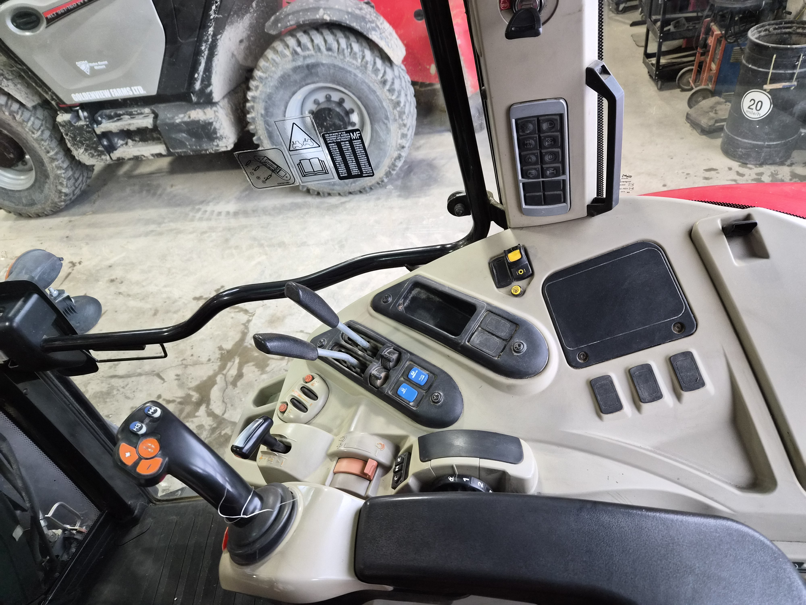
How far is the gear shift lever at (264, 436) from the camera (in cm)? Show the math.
Edges: (230, 450), (273, 421)
True size ~ 5.7 cm
Size in the image = sqrt((273 - 230)**2 + (450 - 421)**2) = 52 px
Focal length ~ 540 px
Depth = focal length * true size / size in the image = 540 * 5.7 / 52 = 59.2 cm
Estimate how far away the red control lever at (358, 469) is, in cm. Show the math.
Edges: (336, 463), (375, 470)
True size ~ 4.4 cm
Size in the image = sqrt((375 - 336)**2 + (470 - 463)**2) = 40 px
Depth = focal length * true size / size in the image = 540 * 4.4 / 40 = 59.4 cm
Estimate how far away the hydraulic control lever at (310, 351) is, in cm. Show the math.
Edges: (254, 343), (354, 358)
True size ~ 12.7 cm
Size in the image = sqrt((354 - 254)**2 + (358 - 343)**2) = 101 px
Depth = focal length * true size / size in the image = 540 * 12.7 / 101 = 67.9 cm
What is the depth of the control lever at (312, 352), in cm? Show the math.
Edges: (255, 345), (358, 361)
True size ~ 13.0 cm
Size in the image = sqrt((358 - 255)**2 + (361 - 345)**2) = 104 px
Depth = focal length * true size / size in the image = 540 * 13.0 / 104 = 67.5 cm
